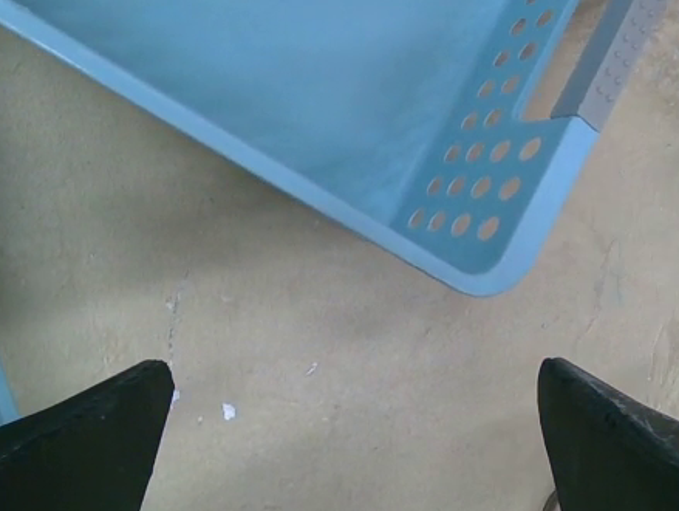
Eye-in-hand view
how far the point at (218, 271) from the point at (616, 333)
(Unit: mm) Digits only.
204
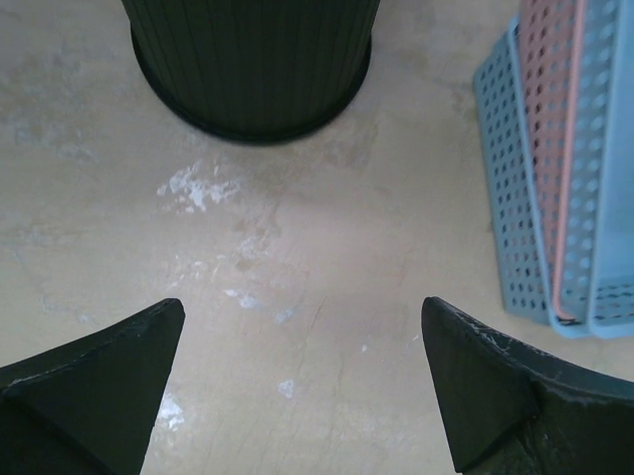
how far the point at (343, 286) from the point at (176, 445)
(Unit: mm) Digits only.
215
